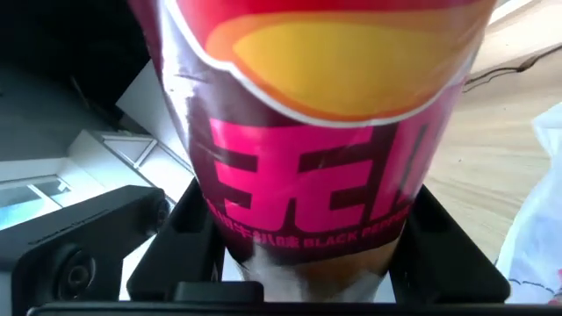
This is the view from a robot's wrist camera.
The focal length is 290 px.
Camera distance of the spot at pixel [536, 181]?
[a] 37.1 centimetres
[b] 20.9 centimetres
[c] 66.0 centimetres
[a] 37.1 centimetres
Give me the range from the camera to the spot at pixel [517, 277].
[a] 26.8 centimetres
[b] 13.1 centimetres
[a] 26.8 centimetres
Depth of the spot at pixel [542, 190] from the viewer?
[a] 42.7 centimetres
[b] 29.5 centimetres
[b] 29.5 centimetres
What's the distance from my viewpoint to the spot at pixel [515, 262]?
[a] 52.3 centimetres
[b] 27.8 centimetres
[b] 27.8 centimetres
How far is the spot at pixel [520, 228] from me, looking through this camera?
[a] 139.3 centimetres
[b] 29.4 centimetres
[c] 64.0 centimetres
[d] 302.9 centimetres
[b] 29.4 centimetres
